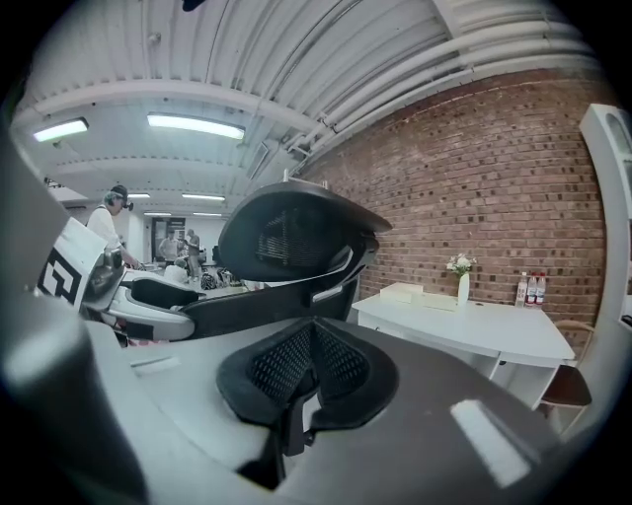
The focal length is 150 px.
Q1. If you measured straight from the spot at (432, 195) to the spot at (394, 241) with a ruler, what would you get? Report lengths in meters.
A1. 0.52 m

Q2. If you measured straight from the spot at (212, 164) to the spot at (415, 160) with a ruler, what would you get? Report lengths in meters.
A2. 3.73 m

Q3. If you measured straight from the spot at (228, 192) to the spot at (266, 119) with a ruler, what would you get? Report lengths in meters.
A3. 3.36 m

